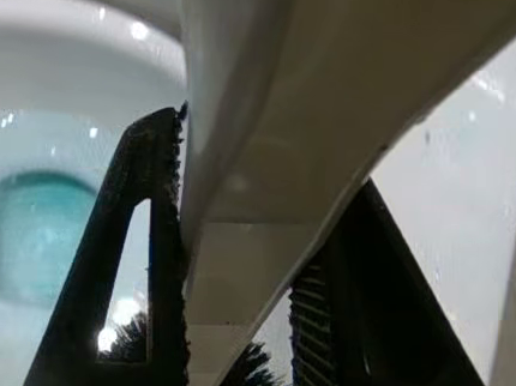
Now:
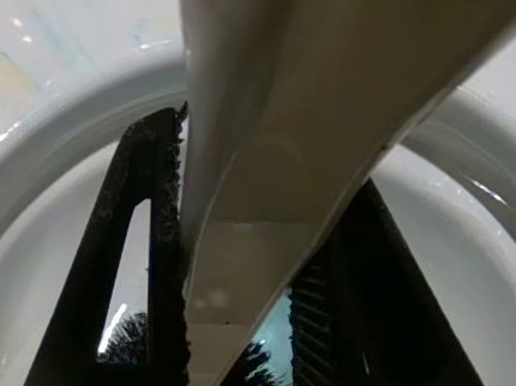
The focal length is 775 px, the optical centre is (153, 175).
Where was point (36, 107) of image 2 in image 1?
out of view
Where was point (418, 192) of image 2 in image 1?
[139, 62]
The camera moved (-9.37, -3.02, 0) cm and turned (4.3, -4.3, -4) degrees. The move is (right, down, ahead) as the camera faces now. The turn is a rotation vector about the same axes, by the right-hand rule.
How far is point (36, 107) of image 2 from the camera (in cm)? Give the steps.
In image 1: out of view, so can't triangulate
Depth by eye ≈ 29.9 cm
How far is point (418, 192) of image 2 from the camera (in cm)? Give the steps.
In image 1: (139, 62)
Lens distortion: small
With the camera's turn undone = (139, 62) rotated by (-4.3, 4.3, 4) degrees = (203, 122)
Parallax in x = 203 − 418 = -215 px
Pixels from centre = 203 − 153 = 50 px
Depth = (focal length × move right − pixels from centre × move ahead) / parallax = (775 × (-9.37) − 50 × 0) / (-215) = (-7261.75 − 0) / (-215) = -7261.75 / (-215) = 33.8 cm
